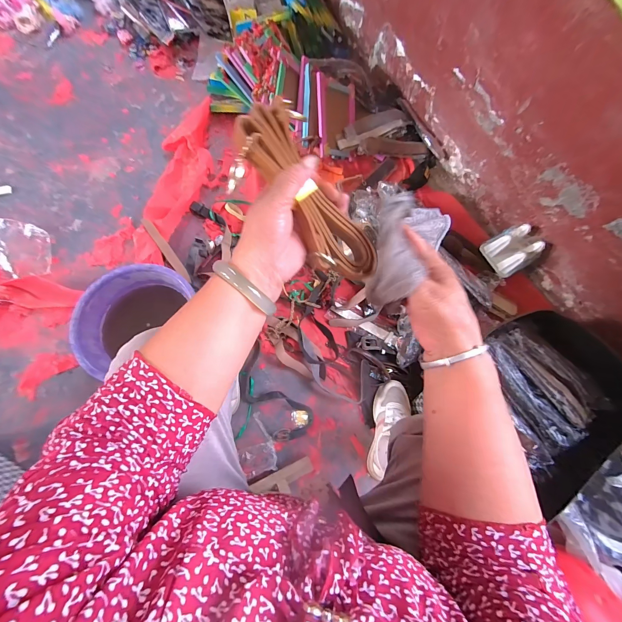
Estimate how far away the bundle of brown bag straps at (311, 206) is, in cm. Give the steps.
Opposite edges: (254, 105), (362, 282)
True size ≈ 20.9 cm
Size in the image = √((362 − 254)² + (282 − 105)²) = 207 px
Focal length ≈ 290 px
Distance from the camera = focal length × true size ÷ size in the image = 290 × 20.9 ÷ 207 = 29.3 cm
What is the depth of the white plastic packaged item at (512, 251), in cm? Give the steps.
Opposite edges: (489, 265), (538, 233)
True size ≈ 17.3 cm
Size in the image = √((538 − 489)² + (265 − 233)²) = 59 px
Distance from the camera = focal length × true size ÷ size in the image = 290 × 17.3 ÷ 59 = 85.0 cm
